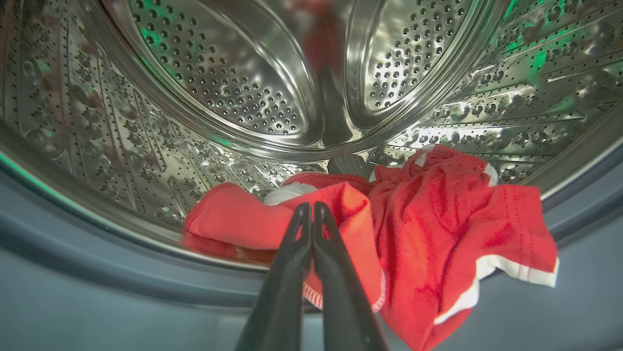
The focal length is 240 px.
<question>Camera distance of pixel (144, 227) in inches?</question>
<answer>It's 5.8 in away.</answer>
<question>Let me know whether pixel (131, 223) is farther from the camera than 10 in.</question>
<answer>no</answer>
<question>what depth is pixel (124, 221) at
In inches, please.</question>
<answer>Roughly 5.6 in from the viewpoint.</answer>
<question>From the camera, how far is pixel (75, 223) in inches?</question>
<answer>Maybe 4.8 in.</answer>
